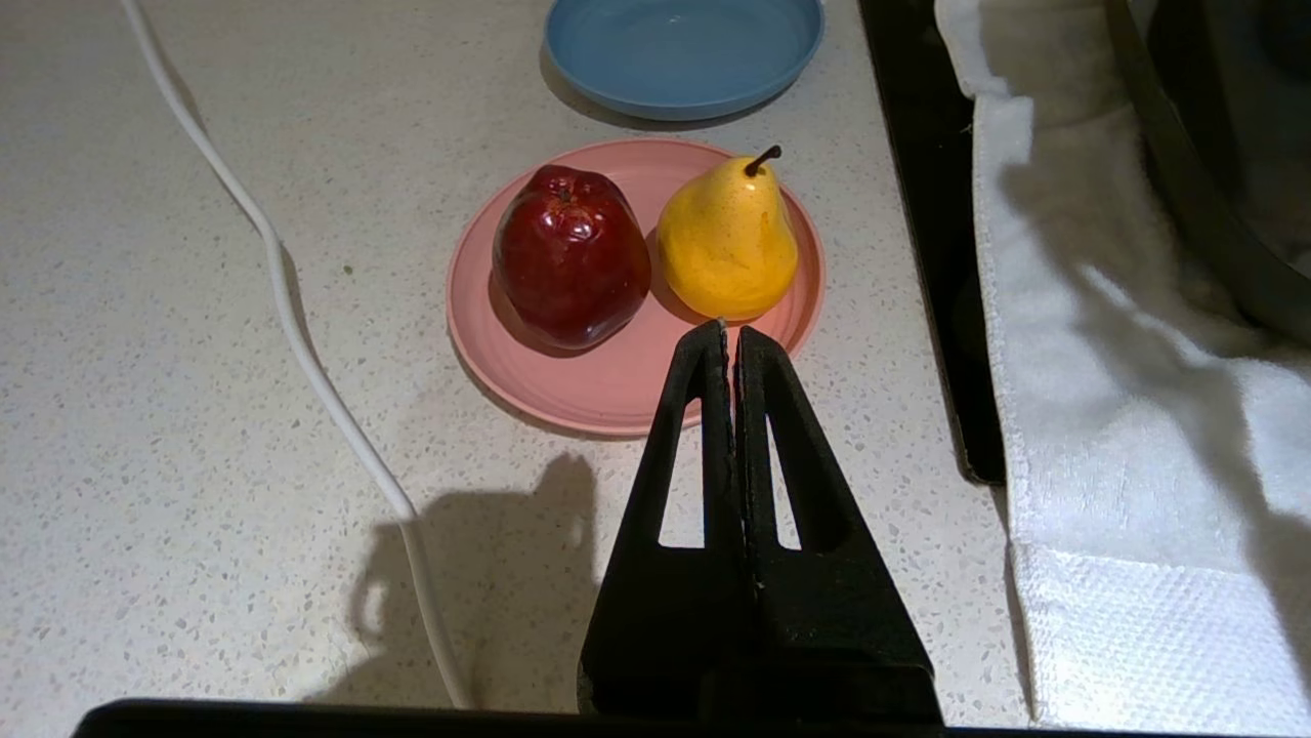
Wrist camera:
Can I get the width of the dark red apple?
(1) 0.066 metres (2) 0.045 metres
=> 1
